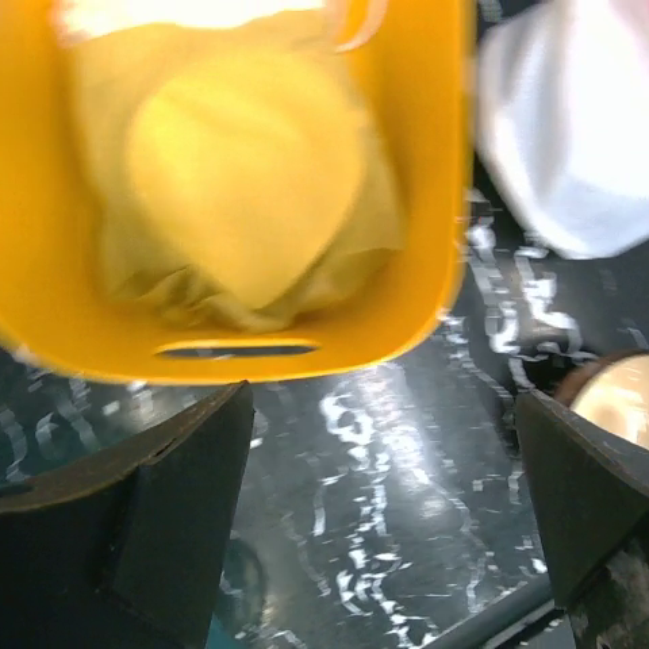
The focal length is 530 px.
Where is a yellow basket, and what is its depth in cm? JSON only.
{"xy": [30, 250], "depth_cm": 24.3}
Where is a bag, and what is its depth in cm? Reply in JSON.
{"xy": [628, 111], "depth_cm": 27.9}
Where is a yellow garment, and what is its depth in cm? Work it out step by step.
Position in the image: (239, 172)
Opposite edges: (212, 29), (266, 330)
Apparent size = √((266 - 212)² + (330 - 29)²) = 306 px
True size ≈ 15.8 cm
Depth = focal length × true size / apparent size = 530 × 15.8 / 306 = 27.4 cm
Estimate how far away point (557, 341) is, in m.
0.397
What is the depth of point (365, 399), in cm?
36.5
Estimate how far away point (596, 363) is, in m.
0.349
